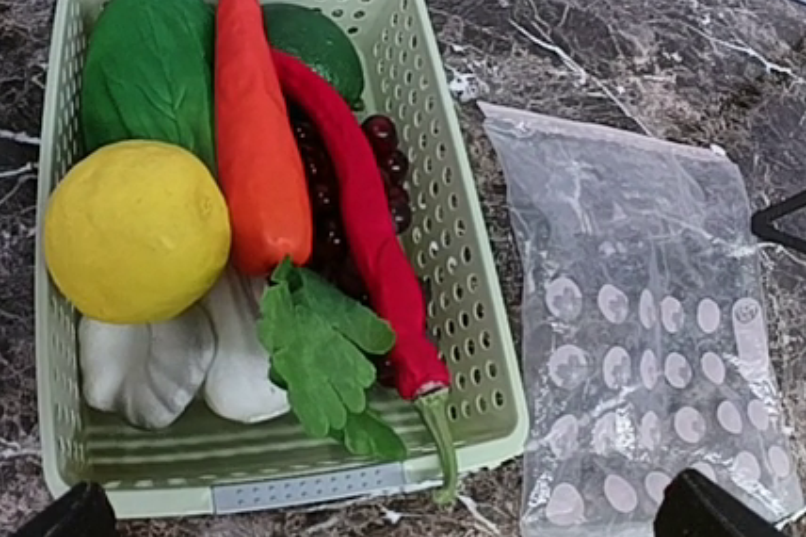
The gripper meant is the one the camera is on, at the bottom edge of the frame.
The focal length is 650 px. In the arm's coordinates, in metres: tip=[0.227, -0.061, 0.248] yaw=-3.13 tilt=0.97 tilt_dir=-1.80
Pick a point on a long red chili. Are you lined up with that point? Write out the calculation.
Long red chili: at (422, 375)
Spot straight below the gripper: (251, 512)
Error right in the picture ≈ 0.069 m
Error up in the picture ≈ 0.059 m
Picture right, in the arm's axes = (cos(yaw), sin(yaw)) = (cos(-3.13), sin(-3.13)) = (-1.000, -0.012)
Picture up, in the arm's axes = (-sin(yaw), cos(yaw)) = (0.012, -1.000)
Move = error right · picture right + error up · picture up = 0.069 · (-1.000, -0.012) + 0.059 · (0.012, -1.000) = (-0.068, -0.060) m
Goal = tip + move = (0.227, -0.061) + (-0.068, -0.060) = (0.159, -0.121) m
Distance to move = √((-0.068)² + (-0.060)²) = 0.091 m
Lined up (within 0.02 m)? 0.091 ≥ 0.02, so no
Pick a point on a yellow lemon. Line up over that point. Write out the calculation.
Yellow lemon: at (138, 238)
Spot straight below the gripper: (251, 512)
Error right in the picture ≈ -0.053 m
Error up in the picture ≈ 0.094 m
Picture right, in the arm's axes = (cos(yaw), sin(yaw)) = (cos(-3.13), sin(-3.13)) = (-1.000, -0.012)
Picture up, in the arm's axes = (-sin(yaw), cos(yaw)) = (0.012, -1.000)
Move = error right · picture right + error up · picture up = -0.053 · (-1.000, -0.012) + 0.094 · (0.012, -1.000) = (0.054, -0.093) m
Goal = tip + move = (0.227, -0.061) + (0.054, -0.093) = (0.281, -0.154) m
Distance to move = √(0.054² + (-0.093)²) = 0.108 m
Lined up already (within 0.02 m)? 0.108 ≥ 0.02, so no
